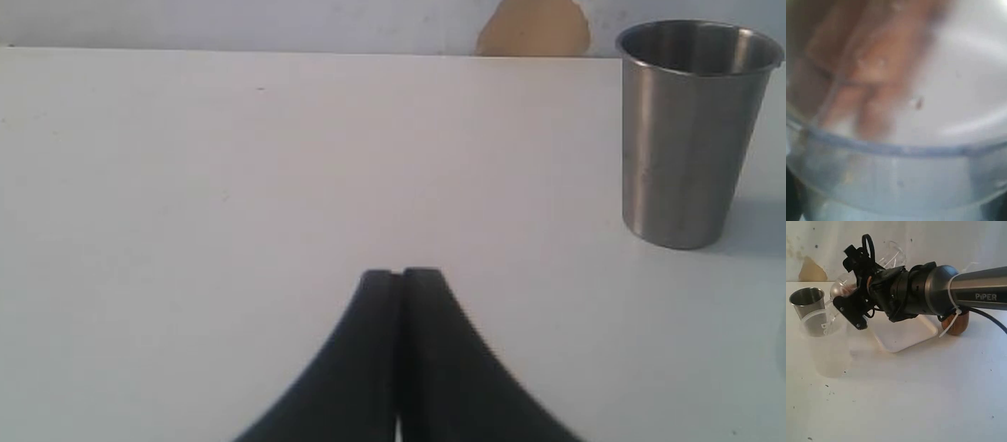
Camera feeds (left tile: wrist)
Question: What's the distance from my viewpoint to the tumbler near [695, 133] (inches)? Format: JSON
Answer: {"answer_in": 15.0}

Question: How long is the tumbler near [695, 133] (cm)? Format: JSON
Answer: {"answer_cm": 13.6}

